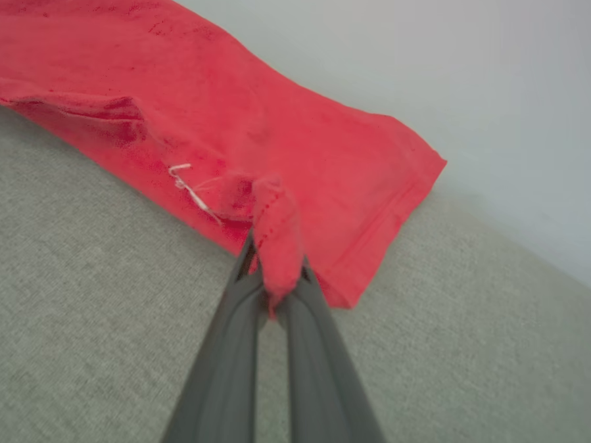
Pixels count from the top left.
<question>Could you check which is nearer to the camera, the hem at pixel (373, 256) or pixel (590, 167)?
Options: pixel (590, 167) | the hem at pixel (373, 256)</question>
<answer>the hem at pixel (373, 256)</answer>
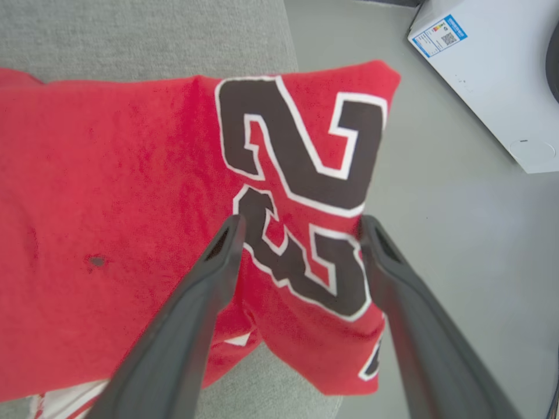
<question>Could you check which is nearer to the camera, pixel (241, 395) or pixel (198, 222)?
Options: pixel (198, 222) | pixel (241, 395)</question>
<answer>pixel (198, 222)</answer>
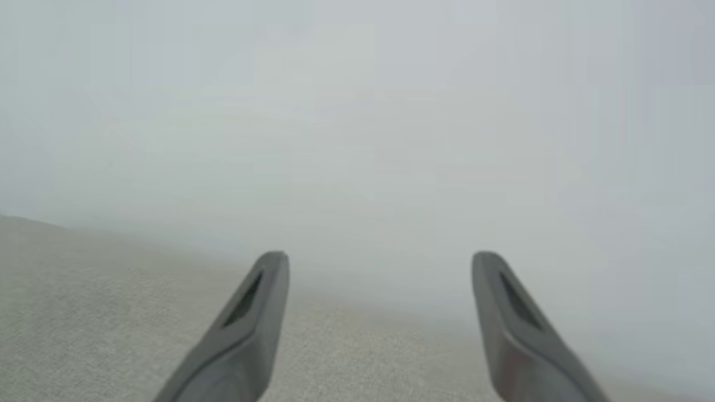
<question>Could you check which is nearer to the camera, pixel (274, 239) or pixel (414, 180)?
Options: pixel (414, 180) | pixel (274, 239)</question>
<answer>pixel (414, 180)</answer>
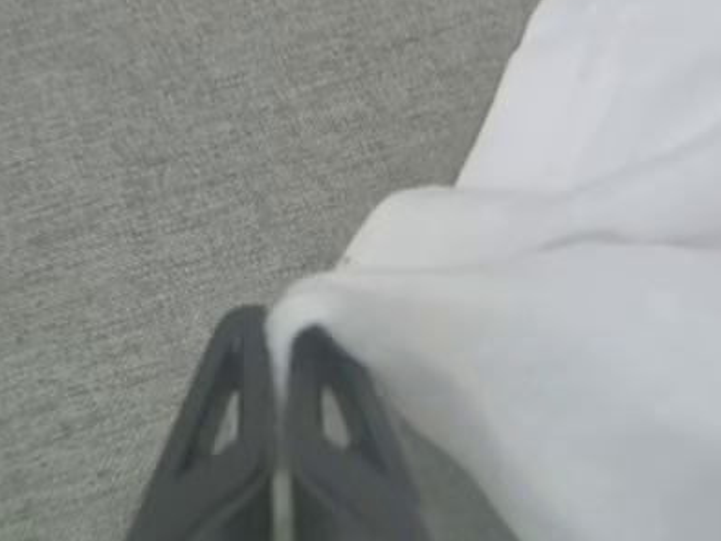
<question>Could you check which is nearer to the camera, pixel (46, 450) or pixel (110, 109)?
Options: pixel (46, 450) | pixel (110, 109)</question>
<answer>pixel (46, 450)</answer>
